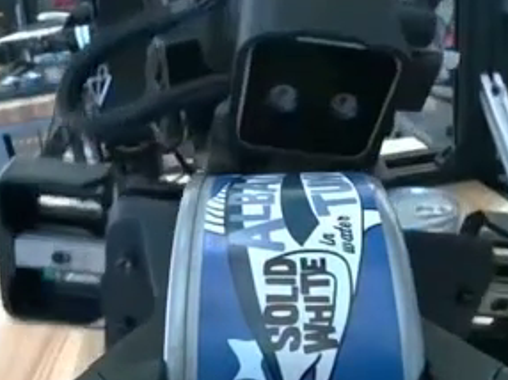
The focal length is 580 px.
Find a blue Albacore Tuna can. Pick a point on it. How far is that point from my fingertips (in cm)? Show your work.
Where the fingertips would meet: pixel (282, 324), depth ≈ 11.0 cm
Blue Albacore Tuna can: pixel (293, 334), depth ≈ 7.7 cm
Forward = object depth − fingertip depth = 7.7 − 11.0 = -3.3 cm
Right of the fingertips ≈ -0.1 cm
Down from the fingertips ≈ -0.4 cm
Straight-line distance = √(forward² + right² + down²) = √((-3.3)² + (-0.1)² + (-0.4)²) = 3.3 cm
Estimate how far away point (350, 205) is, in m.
0.091
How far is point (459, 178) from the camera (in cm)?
62.3
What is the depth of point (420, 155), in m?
0.653
